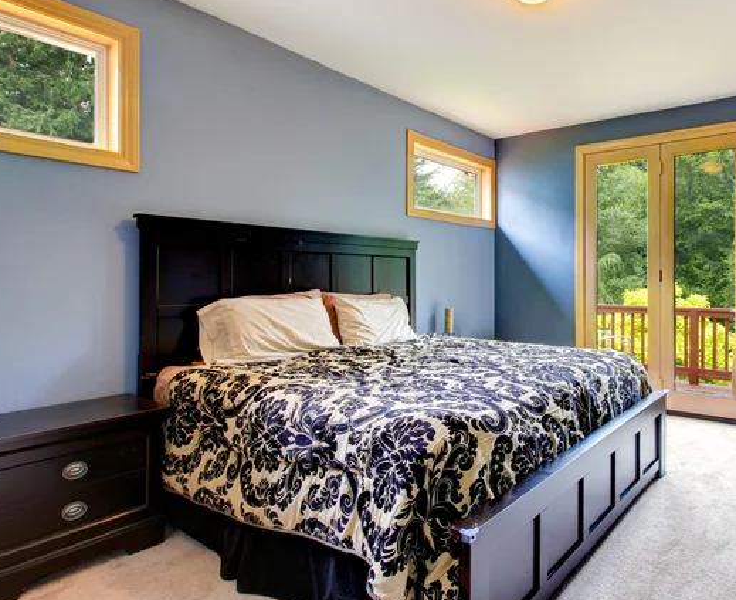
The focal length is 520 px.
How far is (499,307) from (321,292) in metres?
2.61

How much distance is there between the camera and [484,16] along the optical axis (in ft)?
9.16

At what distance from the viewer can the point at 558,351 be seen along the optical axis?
2.97m

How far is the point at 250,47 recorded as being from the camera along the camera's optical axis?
3.09 m

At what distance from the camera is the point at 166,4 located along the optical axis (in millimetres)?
2699

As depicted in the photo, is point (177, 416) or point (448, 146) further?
point (448, 146)

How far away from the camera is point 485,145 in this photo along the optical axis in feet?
16.9

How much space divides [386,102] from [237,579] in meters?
3.39

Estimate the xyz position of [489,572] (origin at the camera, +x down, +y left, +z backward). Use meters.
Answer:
(0.76, -0.34, -1.44)

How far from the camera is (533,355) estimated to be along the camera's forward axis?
2.77 meters

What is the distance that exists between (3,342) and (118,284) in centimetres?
52

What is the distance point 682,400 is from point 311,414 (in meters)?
3.84

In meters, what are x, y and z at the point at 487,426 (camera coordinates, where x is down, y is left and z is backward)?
(0.39, -0.37, -1.59)

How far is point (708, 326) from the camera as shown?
4110mm

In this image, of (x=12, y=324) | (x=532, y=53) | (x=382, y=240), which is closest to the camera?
(x=12, y=324)

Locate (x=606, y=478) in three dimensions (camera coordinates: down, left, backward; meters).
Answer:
(0.77, -1.04, -2.22)

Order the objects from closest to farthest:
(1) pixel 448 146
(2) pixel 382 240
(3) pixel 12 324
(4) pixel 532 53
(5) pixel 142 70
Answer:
1. (3) pixel 12 324
2. (5) pixel 142 70
3. (4) pixel 532 53
4. (2) pixel 382 240
5. (1) pixel 448 146

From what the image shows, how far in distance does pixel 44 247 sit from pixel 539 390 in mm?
2178

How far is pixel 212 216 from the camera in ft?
9.52

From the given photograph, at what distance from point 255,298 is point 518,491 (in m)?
1.73

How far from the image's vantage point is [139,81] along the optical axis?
2586 millimetres

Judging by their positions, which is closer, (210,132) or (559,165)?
(210,132)
